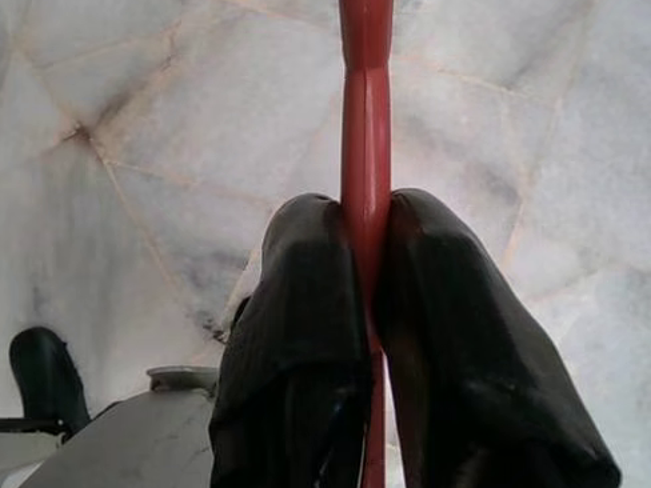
which nearer the spot at pixel <36, 358> vs the spot at pixel <368, 299>: the spot at pixel <368, 299>
the spot at pixel <302, 75> depth (from camera): 65.4 cm
sensor-to-spot at pixel <264, 82> distance: 65.3 cm
